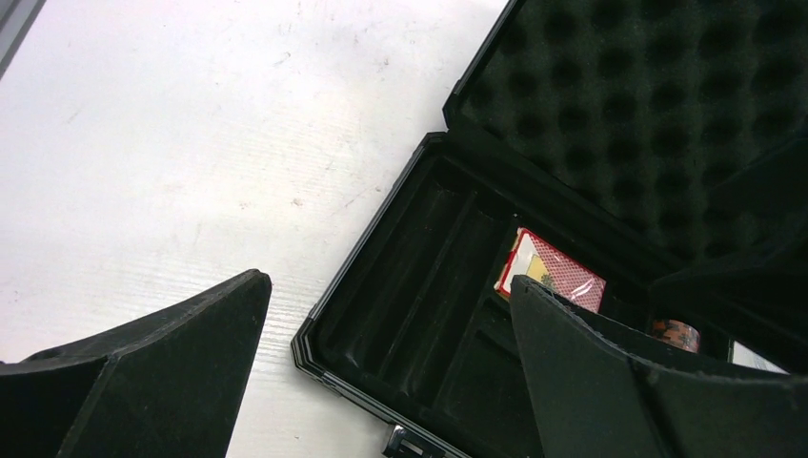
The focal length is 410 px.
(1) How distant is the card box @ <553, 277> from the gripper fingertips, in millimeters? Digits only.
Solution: 240
